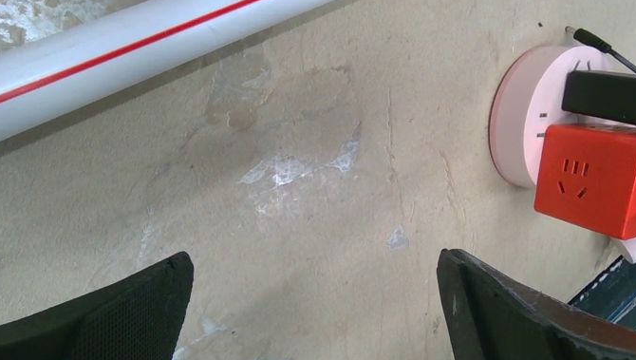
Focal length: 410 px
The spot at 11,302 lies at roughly 6.9 in from the camera.
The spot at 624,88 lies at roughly 8.8 in from the camera.
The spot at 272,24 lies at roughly 6.9 in from the camera.
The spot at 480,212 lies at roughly 11.4 in from the camera.
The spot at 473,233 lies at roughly 11.4 in from the camera.
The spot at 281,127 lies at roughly 8.2 in from the camera.
